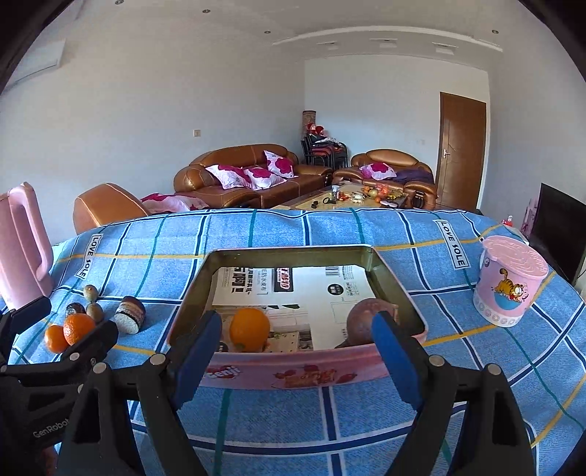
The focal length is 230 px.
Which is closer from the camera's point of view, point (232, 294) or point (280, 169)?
point (232, 294)

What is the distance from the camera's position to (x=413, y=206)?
272.2 centimetres

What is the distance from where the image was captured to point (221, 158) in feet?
7.889

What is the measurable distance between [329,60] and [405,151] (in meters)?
2.359

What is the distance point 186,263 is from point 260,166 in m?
2.773

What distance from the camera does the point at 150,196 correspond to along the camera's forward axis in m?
1.555

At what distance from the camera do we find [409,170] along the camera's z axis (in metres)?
2.940

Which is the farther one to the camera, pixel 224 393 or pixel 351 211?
pixel 351 211

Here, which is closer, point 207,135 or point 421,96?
point 207,135

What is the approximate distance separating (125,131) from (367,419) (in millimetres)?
2575

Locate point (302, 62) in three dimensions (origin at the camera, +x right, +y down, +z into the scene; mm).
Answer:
(146, -3841, 3365)

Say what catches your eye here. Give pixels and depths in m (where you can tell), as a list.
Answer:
- tin box (293,251): 0.269 m
- pink lidded cup (509,289)

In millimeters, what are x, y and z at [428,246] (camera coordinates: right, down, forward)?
(199, -8, 296)

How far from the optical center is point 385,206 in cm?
162.1

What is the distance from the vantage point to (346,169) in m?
3.299

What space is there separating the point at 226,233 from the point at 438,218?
349mm

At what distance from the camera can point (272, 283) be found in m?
0.270

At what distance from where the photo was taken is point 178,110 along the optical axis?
192.9cm
